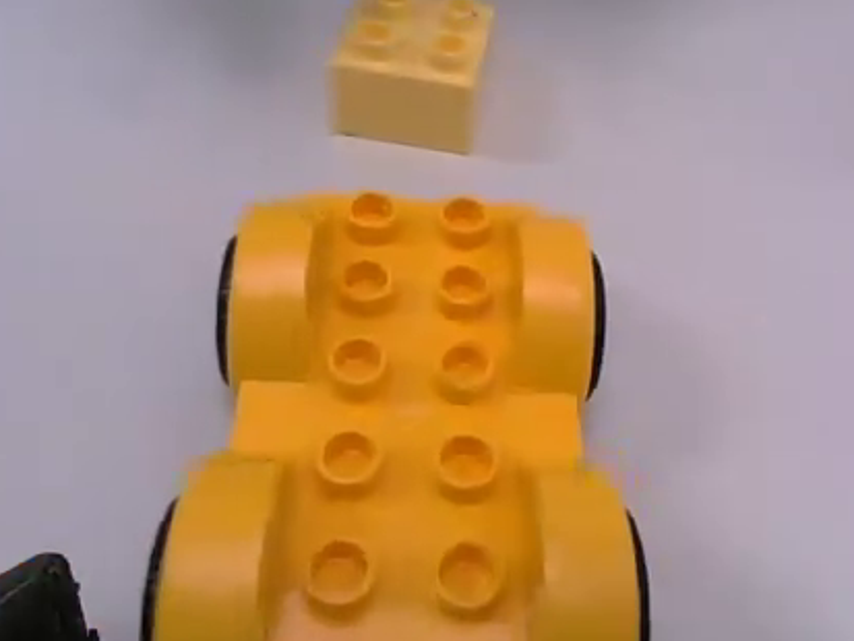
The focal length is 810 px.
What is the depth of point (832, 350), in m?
0.16
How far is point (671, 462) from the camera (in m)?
0.14
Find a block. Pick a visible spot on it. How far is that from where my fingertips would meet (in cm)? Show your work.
Where the fingertips would meet: at (477, 596), depth: about 9.5 cm
Block: at (408, 63), depth: about 17.8 cm
Forward = object depth - fingertip depth = 17.8 - 9.5 = 8.3 cm
Right of the fingertips: about -1.5 cm
Down from the fingertips: about -8.7 cm
Total distance = sqrt(forward^2 + right^2 + down^2) = sqrt(8.3^2 + (-1.5)^2 + (-8.7)^2) = 12.1 cm
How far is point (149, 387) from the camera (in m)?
0.14
